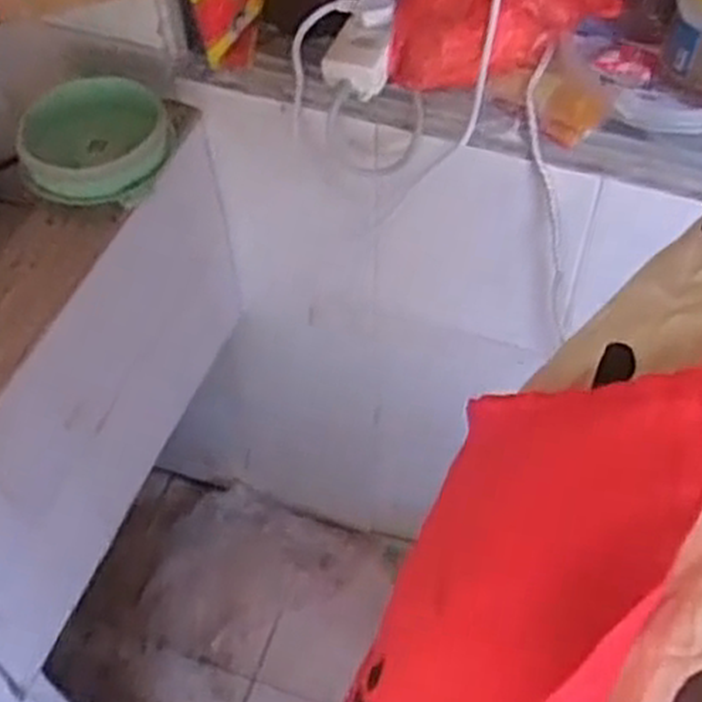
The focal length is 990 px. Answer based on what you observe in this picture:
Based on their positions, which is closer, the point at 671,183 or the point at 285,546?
the point at 671,183

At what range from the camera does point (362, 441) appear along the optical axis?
1329mm

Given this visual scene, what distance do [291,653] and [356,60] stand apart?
90.8cm

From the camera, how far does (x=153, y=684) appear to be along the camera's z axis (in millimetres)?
1459

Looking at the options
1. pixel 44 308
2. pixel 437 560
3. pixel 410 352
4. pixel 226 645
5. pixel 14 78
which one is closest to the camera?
pixel 437 560

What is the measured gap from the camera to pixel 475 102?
0.823 meters

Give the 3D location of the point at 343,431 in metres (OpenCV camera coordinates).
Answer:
(-0.009, 0.105, 1.333)

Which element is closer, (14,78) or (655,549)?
(655,549)

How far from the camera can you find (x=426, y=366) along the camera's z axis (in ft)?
3.719

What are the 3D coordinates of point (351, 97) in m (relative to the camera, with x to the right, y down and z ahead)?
(0.000, -0.224, 0.856)

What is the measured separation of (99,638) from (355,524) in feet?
1.315

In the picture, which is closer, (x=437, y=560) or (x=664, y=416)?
(x=664, y=416)

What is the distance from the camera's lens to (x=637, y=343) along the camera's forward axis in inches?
10.87

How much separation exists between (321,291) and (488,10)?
1.272ft

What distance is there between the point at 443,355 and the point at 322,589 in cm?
54.2

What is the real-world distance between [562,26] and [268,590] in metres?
0.973

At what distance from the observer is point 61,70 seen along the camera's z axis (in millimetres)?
927

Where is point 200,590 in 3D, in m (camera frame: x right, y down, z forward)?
(-0.221, 0.350, 1.512)

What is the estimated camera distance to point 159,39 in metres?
0.871

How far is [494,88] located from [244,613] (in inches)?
36.65

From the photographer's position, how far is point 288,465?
146.9 cm

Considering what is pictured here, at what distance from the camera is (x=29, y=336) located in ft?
2.509

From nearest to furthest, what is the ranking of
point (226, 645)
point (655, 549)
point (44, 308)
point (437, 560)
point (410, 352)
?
point (655, 549), point (437, 560), point (44, 308), point (410, 352), point (226, 645)
